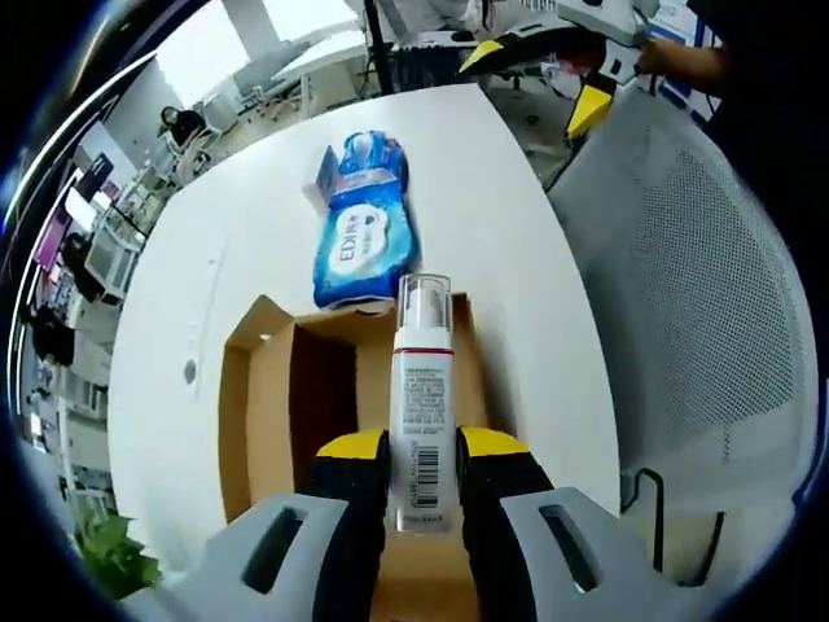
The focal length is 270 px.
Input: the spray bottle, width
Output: Something like 26 mm.
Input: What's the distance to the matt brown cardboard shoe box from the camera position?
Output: I'd say 201 mm.
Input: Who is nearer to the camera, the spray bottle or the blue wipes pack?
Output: Looks like the spray bottle.
